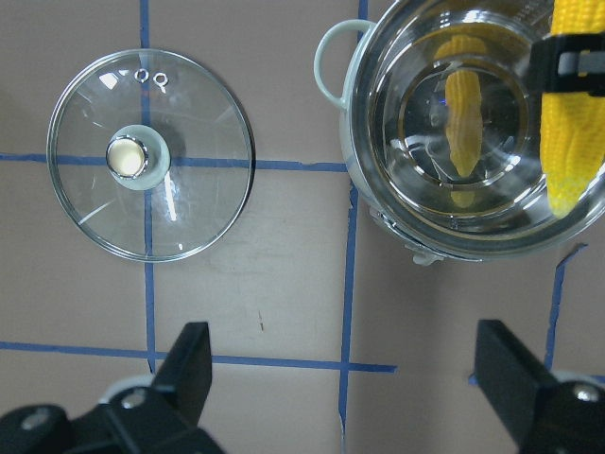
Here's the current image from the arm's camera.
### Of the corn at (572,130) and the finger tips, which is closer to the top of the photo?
the corn at (572,130)

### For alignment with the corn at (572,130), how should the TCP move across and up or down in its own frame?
right 14.5 centimetres, then up 7.2 centimetres

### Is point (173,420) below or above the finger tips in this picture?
below

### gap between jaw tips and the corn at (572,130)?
approximately 20.7 centimetres

